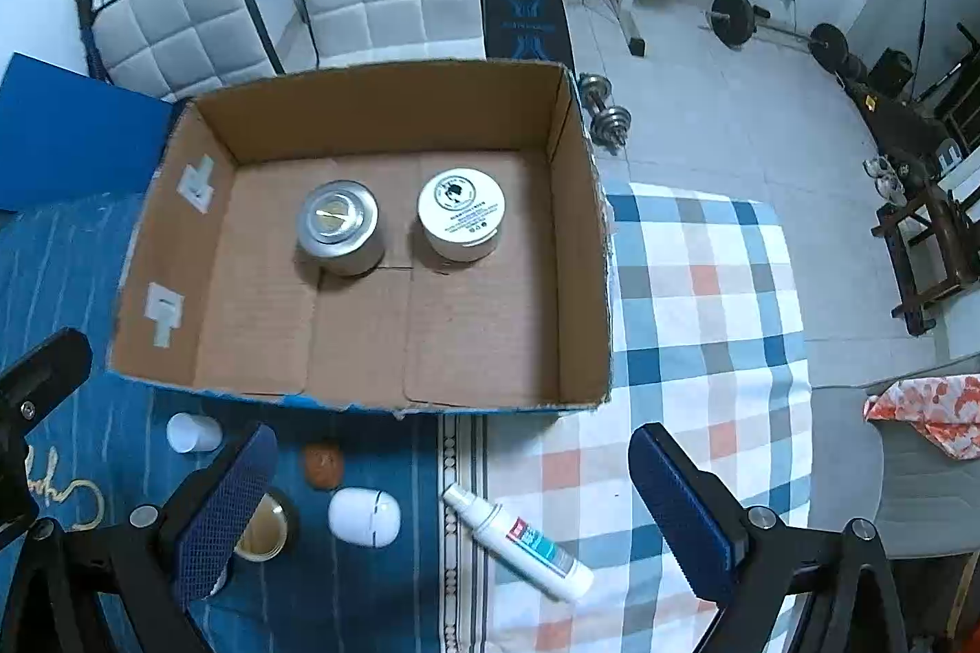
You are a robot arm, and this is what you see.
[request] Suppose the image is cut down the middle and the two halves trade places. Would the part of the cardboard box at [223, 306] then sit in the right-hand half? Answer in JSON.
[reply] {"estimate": "yes"}
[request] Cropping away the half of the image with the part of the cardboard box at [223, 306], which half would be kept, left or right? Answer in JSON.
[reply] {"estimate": "right"}
